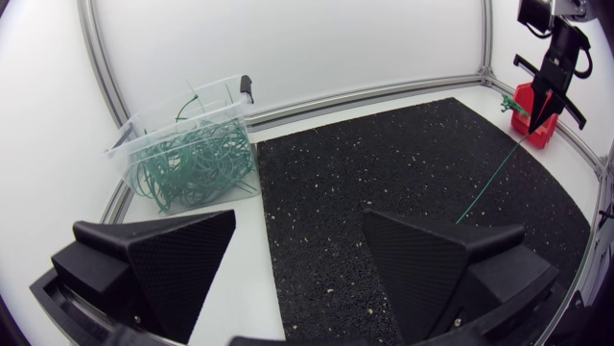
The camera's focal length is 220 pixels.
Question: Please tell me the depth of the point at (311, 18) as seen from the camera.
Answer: Looks like 47.4 cm.

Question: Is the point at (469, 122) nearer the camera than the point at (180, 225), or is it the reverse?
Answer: The point at (180, 225) is nearer the lens.

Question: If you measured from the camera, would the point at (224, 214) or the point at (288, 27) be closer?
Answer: The closer one is the point at (224, 214).

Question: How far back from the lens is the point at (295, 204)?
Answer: Close to 32.9 cm.

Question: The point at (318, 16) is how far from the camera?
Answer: Looks like 47.4 cm.

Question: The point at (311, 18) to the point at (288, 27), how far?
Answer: ~6.4 cm

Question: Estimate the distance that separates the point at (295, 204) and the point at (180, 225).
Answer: Around 27.2 cm.

